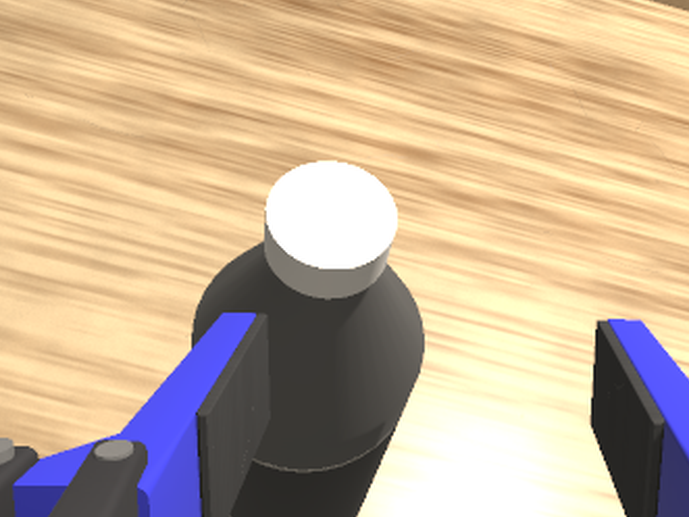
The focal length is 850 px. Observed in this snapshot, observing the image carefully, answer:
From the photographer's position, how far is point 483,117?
1.582 ft

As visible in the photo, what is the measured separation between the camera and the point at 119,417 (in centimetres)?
36.8

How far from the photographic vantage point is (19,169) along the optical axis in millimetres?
428

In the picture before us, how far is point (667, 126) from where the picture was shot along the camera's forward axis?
1.629ft

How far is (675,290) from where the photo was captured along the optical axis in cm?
43.3

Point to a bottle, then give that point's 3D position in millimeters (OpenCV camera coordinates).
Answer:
(319, 359), at (-6, 25, 213)

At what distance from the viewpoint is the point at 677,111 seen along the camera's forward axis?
50.4cm

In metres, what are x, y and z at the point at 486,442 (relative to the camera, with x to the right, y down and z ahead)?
(0.064, 0.082, 0.378)

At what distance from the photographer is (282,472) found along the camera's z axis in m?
0.246

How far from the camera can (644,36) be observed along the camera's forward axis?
1.765 ft
